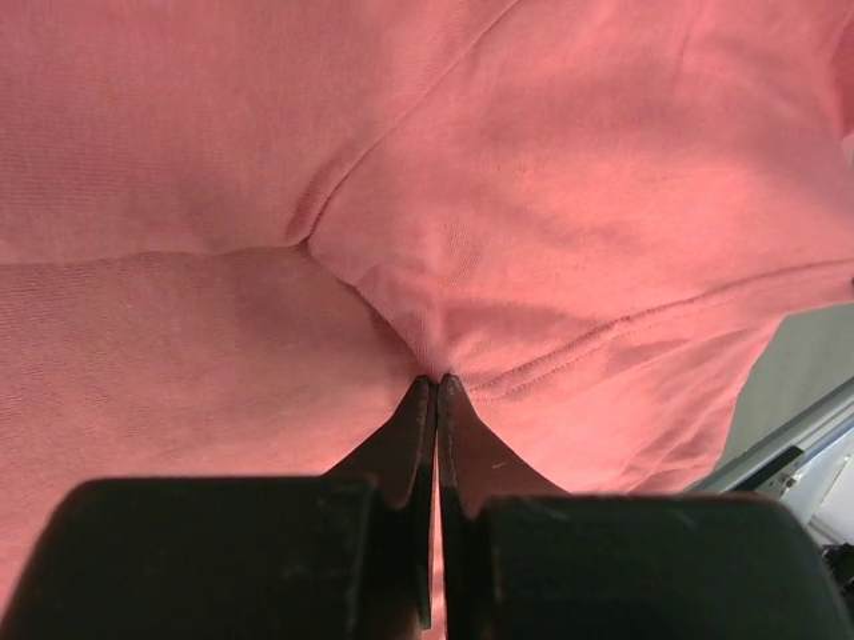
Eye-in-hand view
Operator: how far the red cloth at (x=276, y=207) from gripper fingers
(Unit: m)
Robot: Around 0.067 m to the red cloth.
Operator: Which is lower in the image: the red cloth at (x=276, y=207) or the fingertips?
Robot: The fingertips are lower in the image.
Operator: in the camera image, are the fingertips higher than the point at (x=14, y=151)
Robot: No.
